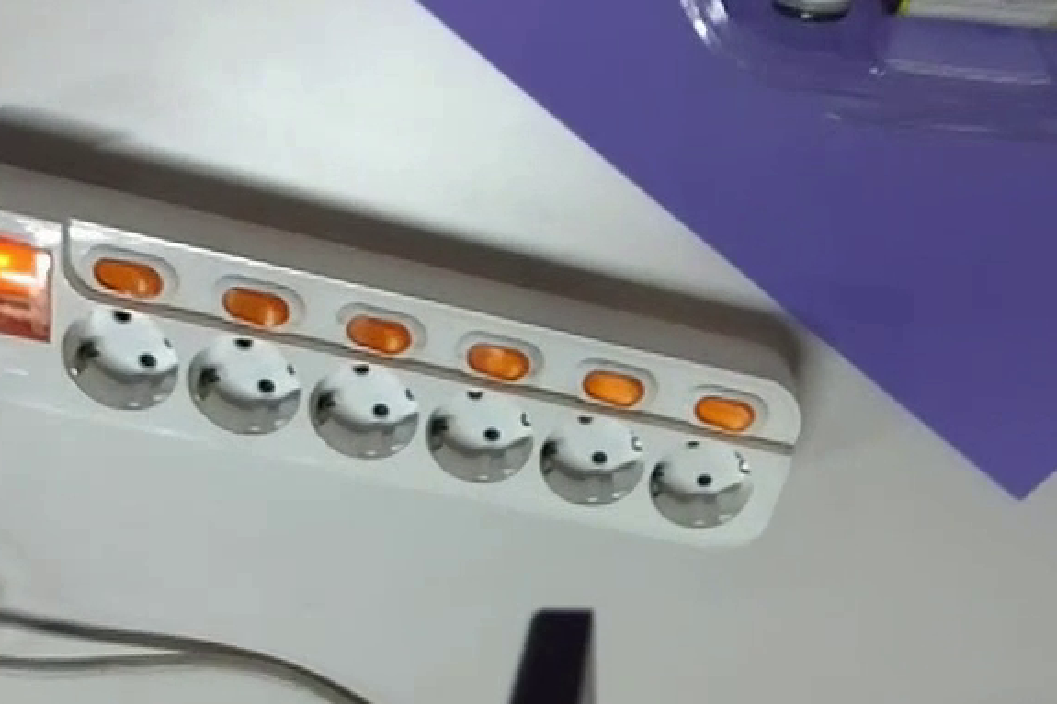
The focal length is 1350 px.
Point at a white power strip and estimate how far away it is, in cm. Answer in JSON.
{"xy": [458, 388], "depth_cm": 48.1}
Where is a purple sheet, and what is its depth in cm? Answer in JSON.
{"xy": [1008, 313], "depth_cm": 51.4}
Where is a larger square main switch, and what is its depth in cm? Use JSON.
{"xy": [2, 276], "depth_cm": 44.8}
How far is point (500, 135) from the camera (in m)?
0.47
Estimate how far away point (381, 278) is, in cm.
46.8
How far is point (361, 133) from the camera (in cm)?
46.5
